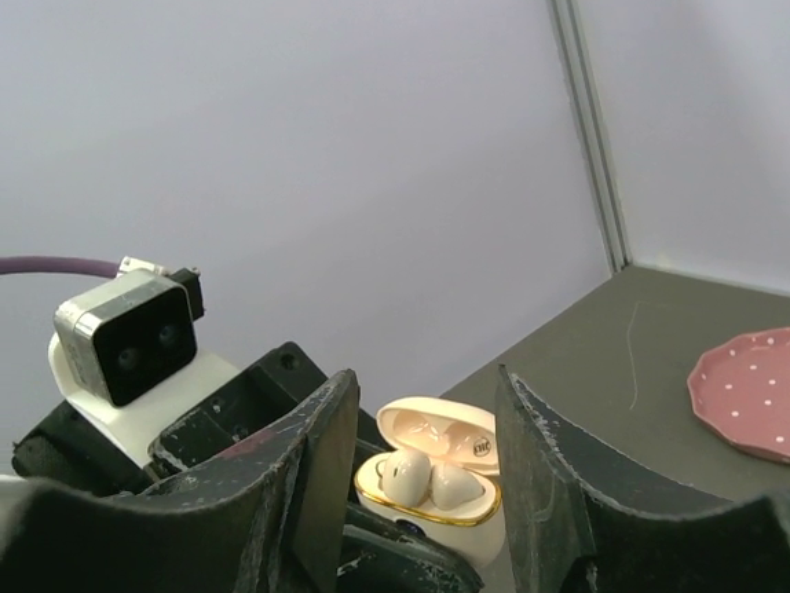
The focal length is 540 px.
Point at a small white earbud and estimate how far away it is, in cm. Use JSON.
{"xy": [454, 486], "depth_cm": 17.3}
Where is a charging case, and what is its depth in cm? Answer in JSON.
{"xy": [450, 431], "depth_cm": 18.9}
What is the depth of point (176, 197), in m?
0.585
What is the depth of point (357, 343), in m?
0.731
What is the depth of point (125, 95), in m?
0.541
